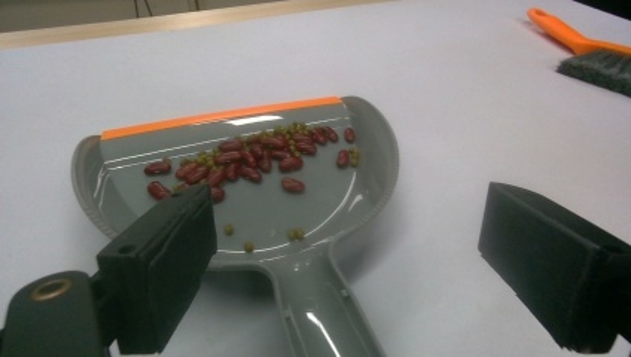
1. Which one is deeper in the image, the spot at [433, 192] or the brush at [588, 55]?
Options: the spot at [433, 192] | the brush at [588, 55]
the brush at [588, 55]
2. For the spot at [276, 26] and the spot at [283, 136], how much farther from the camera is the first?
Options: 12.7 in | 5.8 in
5.8 in
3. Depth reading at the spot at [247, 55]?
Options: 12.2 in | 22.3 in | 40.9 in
12.2 in
